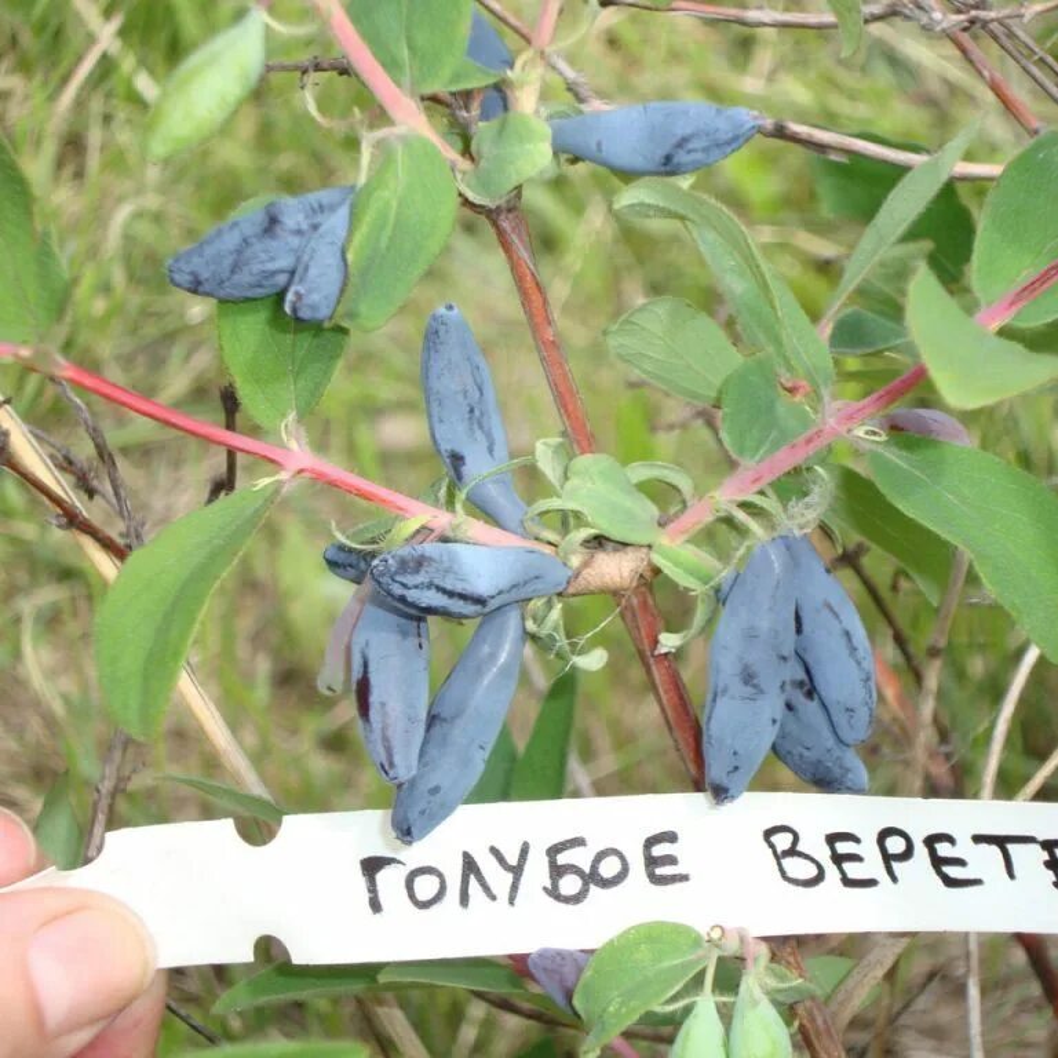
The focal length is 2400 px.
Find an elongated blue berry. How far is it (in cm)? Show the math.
Location: (750, 672)
Endpoints: (725, 802), (774, 543)
Size in pixels = √((774 - 725)² + (802 - 543)²) = 264 px
Actual size ≈ 2.7 cm
Distance from the camera = focal length × actual size / size in pixels = 2400 × 2.7 / 264 = 24.5 cm
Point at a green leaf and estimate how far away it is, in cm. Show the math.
Location: (167, 606)
Endpoints: (109, 711), (241, 491)
Size in pixels = √((241 - 109)² + (711 - 491)²) = 257 px
Actual size ≈ 2.6 cm
Distance from the camera = focal length × actual size / size in pixels = 2400 × 2.6 / 257 = 24.3 cm
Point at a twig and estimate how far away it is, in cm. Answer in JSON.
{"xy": [1036, 653], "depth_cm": 29.8}
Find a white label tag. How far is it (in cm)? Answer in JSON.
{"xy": [675, 876], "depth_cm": 27.3}
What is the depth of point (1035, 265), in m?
0.246
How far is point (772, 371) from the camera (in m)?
0.253
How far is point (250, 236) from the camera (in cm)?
24.4
